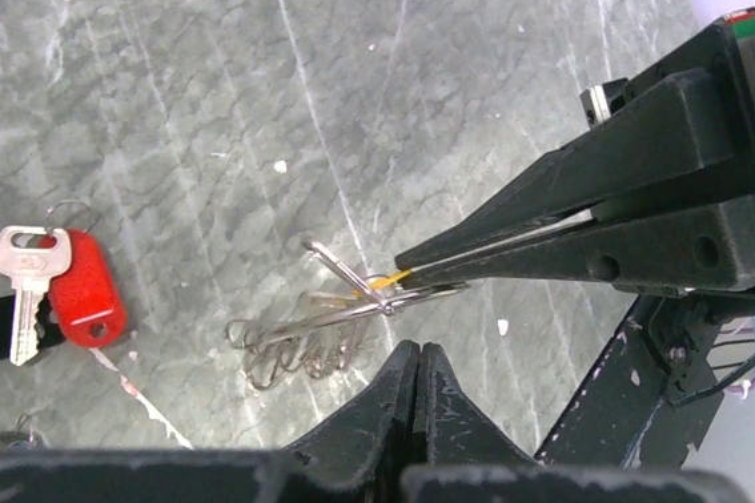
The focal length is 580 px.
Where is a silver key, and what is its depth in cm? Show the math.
Location: (29, 266)
Opposite edges: (32, 226), (32, 357)
Size in the image = 357 - 226 = 131 px
Real size ~ 5.1 cm
Depth = focal length * real size / size in the image = 580 * 5.1 / 131 = 22.6 cm
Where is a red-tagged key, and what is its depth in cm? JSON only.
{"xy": [88, 308], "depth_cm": 21.9}
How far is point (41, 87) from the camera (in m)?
0.229
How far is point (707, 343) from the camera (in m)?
0.472
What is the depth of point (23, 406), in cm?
20.9
